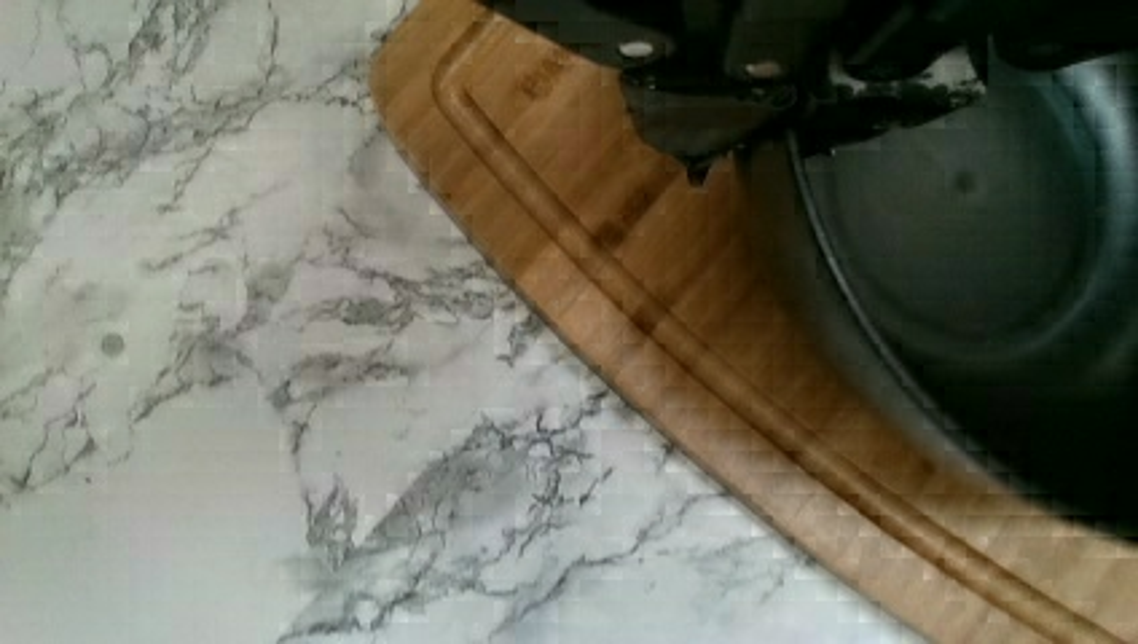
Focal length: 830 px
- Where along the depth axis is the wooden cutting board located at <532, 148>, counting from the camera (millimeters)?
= 227
